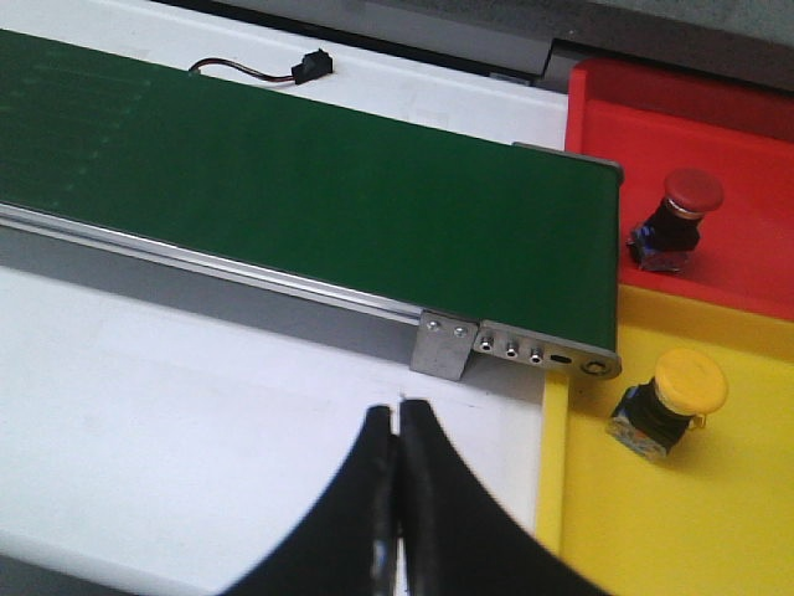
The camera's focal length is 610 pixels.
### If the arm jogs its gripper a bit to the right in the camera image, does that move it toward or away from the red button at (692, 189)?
Toward

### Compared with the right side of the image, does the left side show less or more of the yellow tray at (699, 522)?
Less

